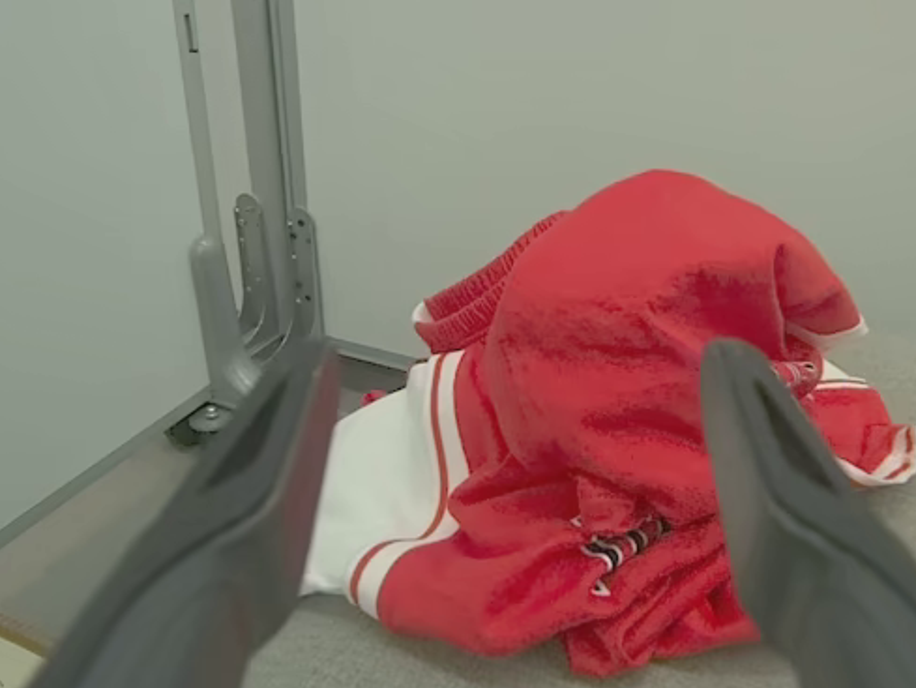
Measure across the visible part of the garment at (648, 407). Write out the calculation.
True size ≈ 18.5 cm
Edges: (428, 636), (808, 242)
Size in the image = sqrt((808 - 428)^2 + (636 - 242)^2) = 547 px
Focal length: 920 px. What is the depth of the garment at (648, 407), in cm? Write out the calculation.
Distance = focal length * true size / size in the image = 920 * 18.5 / 547 = 31.1 cm
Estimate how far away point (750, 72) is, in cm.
77.7
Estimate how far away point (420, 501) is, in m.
0.356
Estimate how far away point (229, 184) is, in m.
0.965
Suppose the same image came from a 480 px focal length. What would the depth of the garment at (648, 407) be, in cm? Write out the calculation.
Distance = focal length * true size / size in the image = 480 * 18.5 / 547 = 16.2 cm
